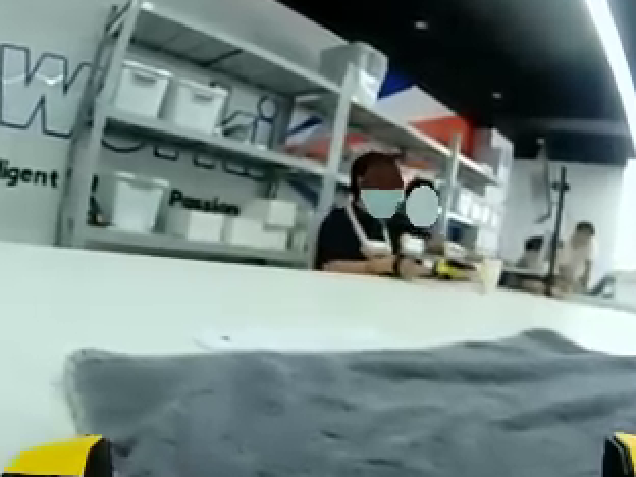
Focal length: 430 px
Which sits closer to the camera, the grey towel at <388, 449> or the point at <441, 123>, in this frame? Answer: the grey towel at <388, 449>
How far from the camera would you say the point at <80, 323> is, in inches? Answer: 14.6 in
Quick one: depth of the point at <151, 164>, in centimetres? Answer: 261.5 cm
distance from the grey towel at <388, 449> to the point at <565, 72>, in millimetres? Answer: 4531 mm
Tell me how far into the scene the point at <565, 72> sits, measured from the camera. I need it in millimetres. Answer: 3600 mm
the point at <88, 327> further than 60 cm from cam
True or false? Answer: false
